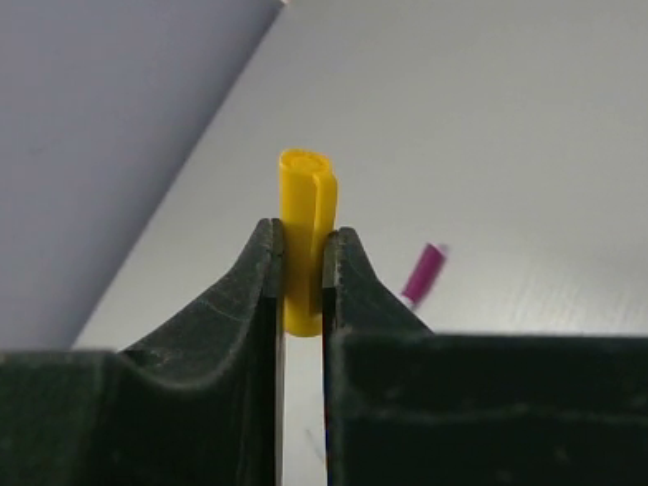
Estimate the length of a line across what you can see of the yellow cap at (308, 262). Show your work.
Physical size ≈ 4.1 cm
Opposite edges: (308, 152), (308, 336)
Apparent size = 336 - 152 = 184 px
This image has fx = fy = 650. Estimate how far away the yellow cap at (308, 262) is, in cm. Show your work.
Distance = focal length · physical size / apparent size = 650 · 4.1 / 184 = 14.5 cm
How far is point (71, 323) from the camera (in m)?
0.777
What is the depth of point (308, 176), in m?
0.137
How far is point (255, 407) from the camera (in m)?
0.088
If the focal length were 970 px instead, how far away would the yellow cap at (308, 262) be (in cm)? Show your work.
Distance = focal length · physical size / apparent size = 970 · 4.1 / 184 = 21.6 cm
